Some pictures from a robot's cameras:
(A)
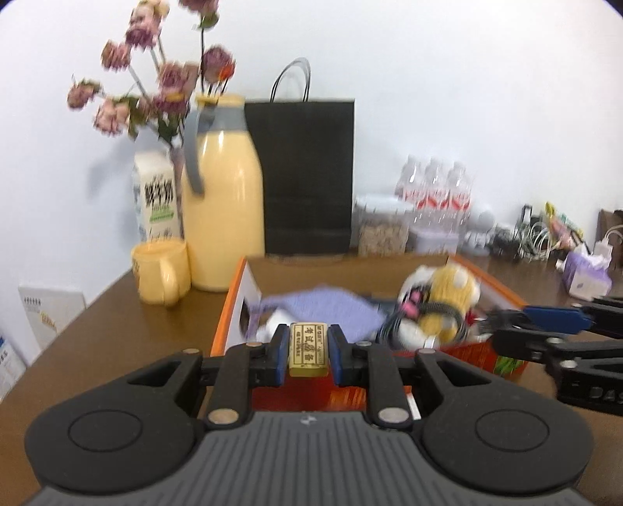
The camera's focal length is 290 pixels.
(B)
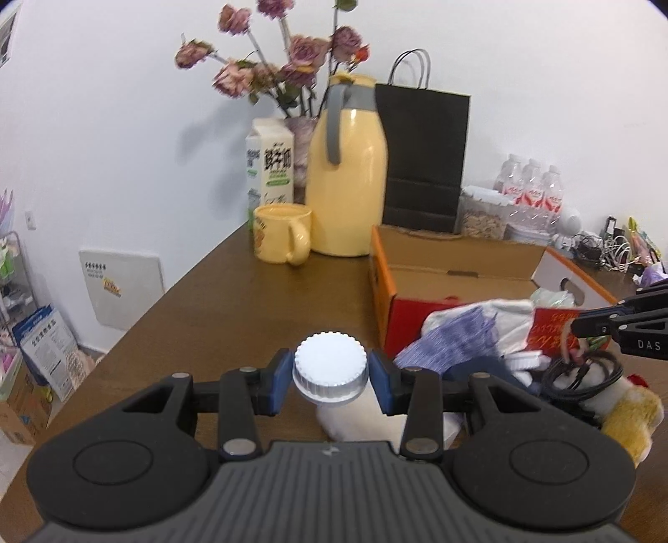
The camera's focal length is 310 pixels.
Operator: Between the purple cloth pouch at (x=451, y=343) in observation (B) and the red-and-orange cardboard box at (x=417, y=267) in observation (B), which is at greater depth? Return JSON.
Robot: {"result": "red-and-orange cardboard box"}
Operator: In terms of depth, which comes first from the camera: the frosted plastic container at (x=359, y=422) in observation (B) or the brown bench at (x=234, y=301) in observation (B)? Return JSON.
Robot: {"result": "frosted plastic container"}
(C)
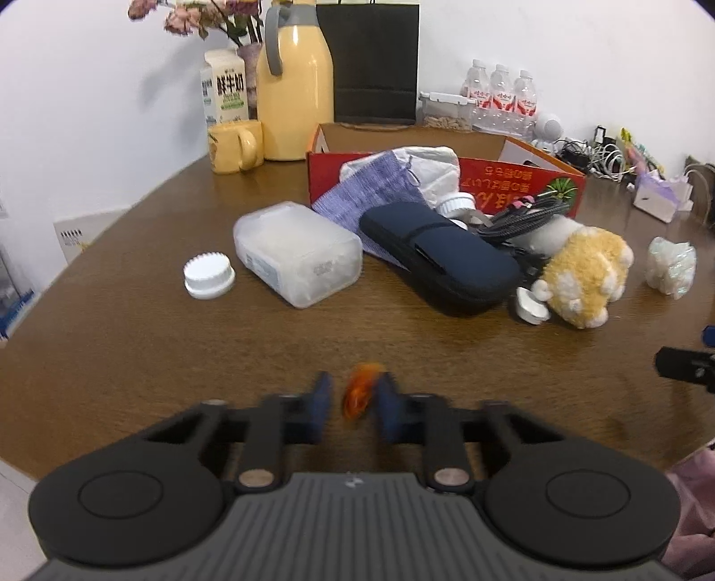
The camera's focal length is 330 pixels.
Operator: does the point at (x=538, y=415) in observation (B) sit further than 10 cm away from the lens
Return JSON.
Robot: {"result": false}
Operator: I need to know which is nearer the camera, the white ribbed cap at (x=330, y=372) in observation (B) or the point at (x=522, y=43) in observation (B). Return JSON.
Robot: {"result": "white ribbed cap at (x=330, y=372) in observation (B)"}
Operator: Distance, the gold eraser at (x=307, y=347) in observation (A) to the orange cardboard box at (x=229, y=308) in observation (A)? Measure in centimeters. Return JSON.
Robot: {"result_cm": 16.4}
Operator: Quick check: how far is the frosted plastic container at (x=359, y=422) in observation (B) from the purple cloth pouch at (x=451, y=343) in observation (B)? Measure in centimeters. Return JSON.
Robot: {"result_cm": 11.8}
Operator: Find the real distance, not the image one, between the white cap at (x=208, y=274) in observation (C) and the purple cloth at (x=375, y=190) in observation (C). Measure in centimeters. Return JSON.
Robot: {"result_cm": 16.5}
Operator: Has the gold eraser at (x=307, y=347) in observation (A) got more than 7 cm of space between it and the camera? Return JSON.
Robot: {"result": true}
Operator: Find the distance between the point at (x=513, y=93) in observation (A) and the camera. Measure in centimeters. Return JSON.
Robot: {"result_cm": 57.2}
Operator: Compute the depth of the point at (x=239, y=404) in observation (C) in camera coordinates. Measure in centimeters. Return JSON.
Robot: {"result_cm": 16.2}
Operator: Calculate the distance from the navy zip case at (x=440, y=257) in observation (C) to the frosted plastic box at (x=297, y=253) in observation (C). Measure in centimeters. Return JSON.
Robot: {"result_cm": 9.4}
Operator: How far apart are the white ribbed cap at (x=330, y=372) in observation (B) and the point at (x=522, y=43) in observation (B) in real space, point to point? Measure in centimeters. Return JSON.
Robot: {"result_cm": 88.0}
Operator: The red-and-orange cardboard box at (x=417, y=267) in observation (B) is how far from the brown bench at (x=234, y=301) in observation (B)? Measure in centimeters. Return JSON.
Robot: {"result_cm": 29.0}
